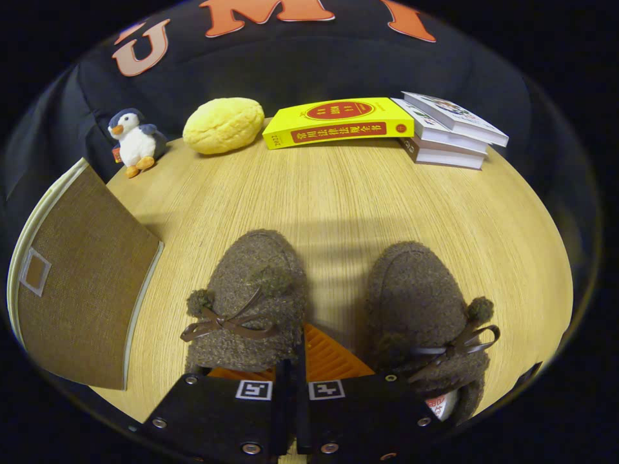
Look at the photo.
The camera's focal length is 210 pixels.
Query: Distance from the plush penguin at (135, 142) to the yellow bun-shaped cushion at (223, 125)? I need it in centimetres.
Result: 28.2
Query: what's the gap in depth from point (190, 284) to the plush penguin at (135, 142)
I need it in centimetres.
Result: 14.3
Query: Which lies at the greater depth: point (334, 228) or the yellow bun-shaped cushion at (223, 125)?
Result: yellow bun-shaped cushion at (223, 125)
